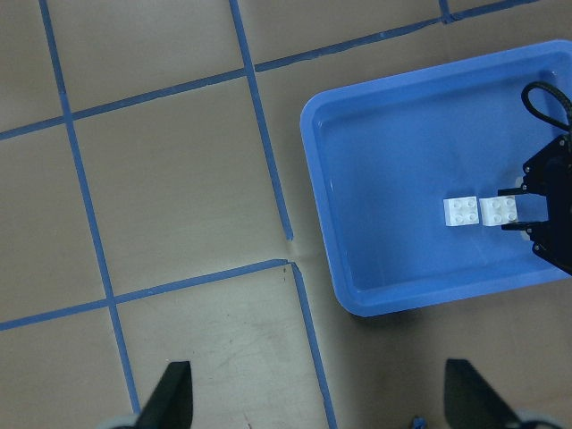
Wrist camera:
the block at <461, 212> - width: 3.6 cm
